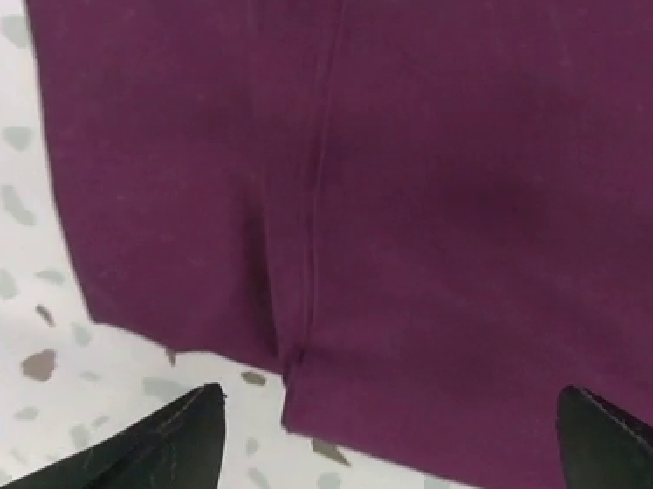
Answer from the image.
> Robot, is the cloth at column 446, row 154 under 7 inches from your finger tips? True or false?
True.
